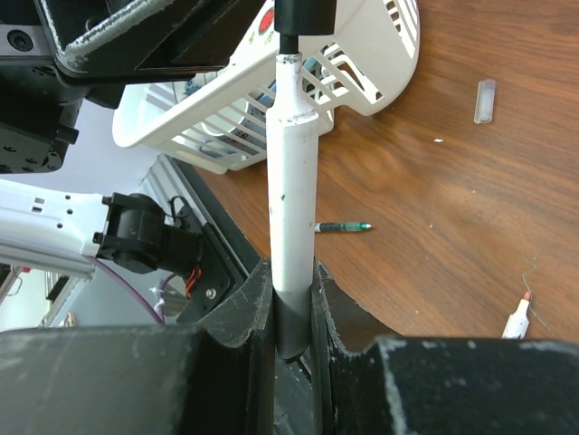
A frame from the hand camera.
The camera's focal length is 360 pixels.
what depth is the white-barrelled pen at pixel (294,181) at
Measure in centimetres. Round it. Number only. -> 9
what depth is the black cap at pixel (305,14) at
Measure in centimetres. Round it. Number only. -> 7
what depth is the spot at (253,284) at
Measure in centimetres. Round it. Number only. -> 11
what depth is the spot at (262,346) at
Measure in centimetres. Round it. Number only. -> 7
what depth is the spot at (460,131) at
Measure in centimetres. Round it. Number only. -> 34
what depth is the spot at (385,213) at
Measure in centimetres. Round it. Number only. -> 36
